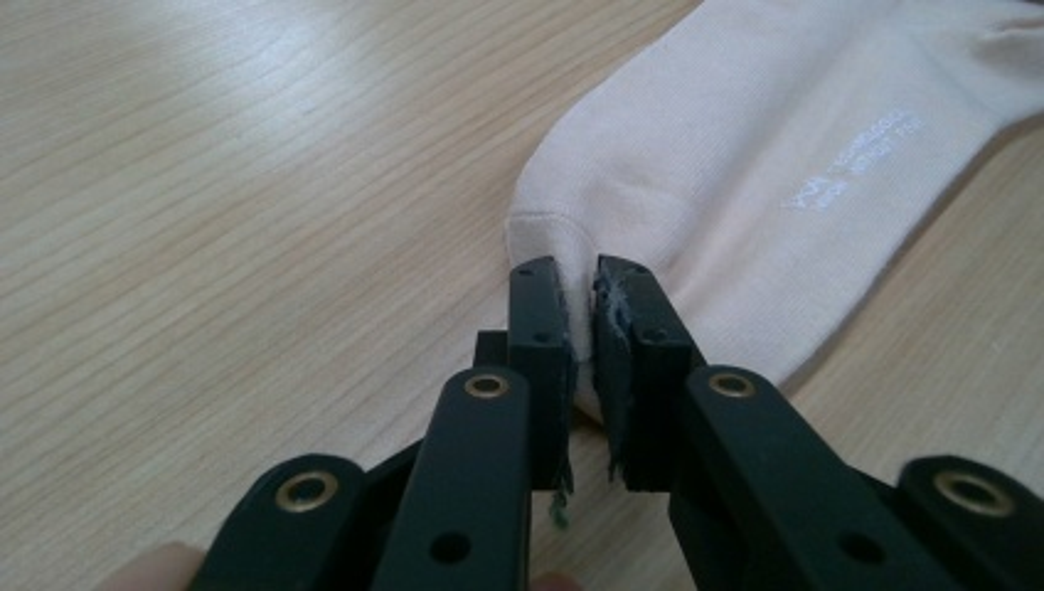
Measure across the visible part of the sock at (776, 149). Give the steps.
True span: about 7.9 cm
Edge pixels: (658, 40), (889, 254)
Apparent span = sqrt((889 - 658)^2 + (254 - 40)^2) = 315 px
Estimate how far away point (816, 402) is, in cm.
10.6
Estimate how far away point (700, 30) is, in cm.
14.6
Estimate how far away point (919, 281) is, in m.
0.123
